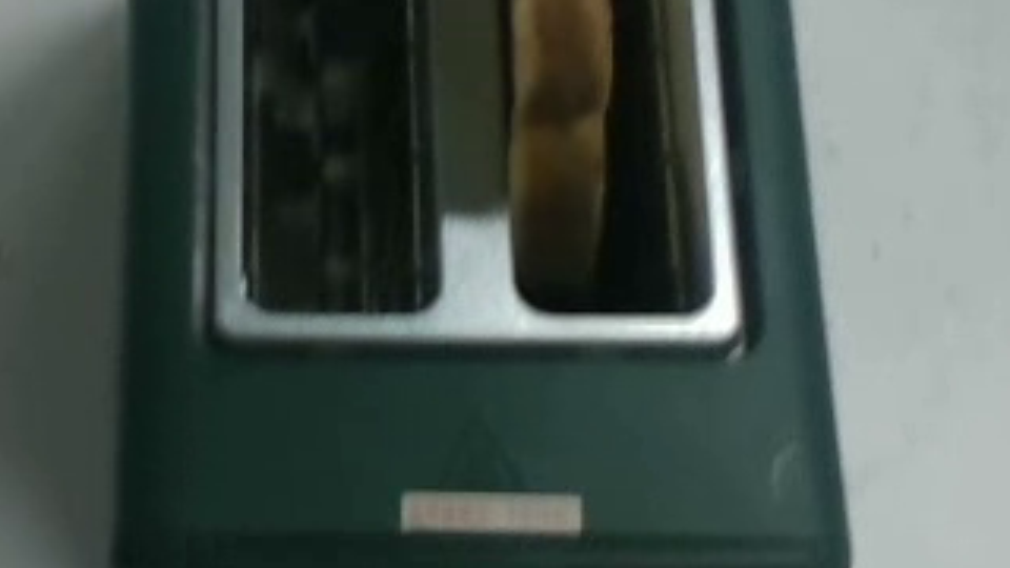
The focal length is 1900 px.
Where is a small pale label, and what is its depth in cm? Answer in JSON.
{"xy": [471, 512], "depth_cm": 32.1}
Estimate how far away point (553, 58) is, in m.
0.31
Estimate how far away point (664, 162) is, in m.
0.36
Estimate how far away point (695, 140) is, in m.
0.35
